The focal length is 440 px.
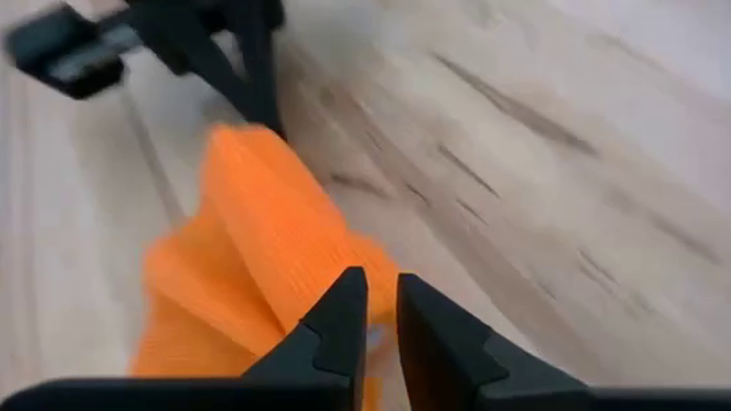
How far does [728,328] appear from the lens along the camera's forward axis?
0.476 ft

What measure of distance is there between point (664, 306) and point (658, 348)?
1.5cm

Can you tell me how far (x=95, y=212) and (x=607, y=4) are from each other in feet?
0.941

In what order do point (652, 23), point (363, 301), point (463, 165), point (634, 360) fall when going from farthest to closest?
point (652, 23) > point (463, 165) > point (634, 360) > point (363, 301)

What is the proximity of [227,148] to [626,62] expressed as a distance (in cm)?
18.7

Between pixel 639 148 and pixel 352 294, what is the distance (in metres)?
0.157

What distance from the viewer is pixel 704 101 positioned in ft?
0.631

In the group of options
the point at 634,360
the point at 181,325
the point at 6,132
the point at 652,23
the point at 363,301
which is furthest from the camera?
the point at 6,132

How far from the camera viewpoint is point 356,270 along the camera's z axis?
0.338 feet

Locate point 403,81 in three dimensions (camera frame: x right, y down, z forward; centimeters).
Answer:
(2.0, -6.4, 23.0)

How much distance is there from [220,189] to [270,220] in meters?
0.027

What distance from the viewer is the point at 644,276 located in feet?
0.518

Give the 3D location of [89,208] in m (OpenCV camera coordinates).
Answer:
(-0.144, 0.001, 0.219)

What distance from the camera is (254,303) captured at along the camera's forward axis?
0.154m

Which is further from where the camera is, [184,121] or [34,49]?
[184,121]

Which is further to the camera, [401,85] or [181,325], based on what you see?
[401,85]

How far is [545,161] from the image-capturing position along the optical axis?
19.0cm

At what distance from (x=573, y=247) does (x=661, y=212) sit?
0.036 m

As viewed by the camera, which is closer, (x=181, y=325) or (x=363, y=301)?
(x=363, y=301)

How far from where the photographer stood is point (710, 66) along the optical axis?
202 mm

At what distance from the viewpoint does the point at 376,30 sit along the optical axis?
0.838 feet

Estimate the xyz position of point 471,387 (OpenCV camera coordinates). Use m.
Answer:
(0.015, 0.025, 0.061)

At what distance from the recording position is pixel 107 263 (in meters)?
0.199
